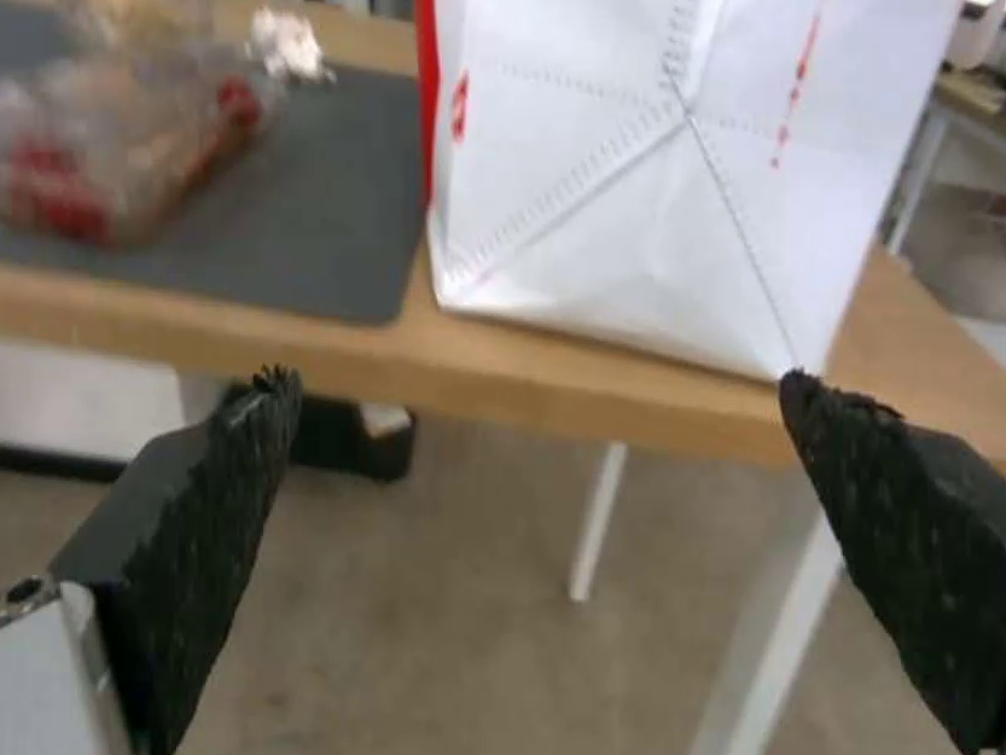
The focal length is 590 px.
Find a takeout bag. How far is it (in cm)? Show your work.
Position in the image: (670, 135)
Endpoints: (429, 167), (897, 167)
Apparent span = 897 - 429 = 468 px
Real span ≈ 21.6 cm
Distance from the camera = focal length × real span / apparent span = 590 × 21.6 / 468 = 27.2 cm
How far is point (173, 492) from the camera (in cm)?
8.6
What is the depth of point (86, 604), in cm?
7.2
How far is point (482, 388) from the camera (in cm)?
27.9
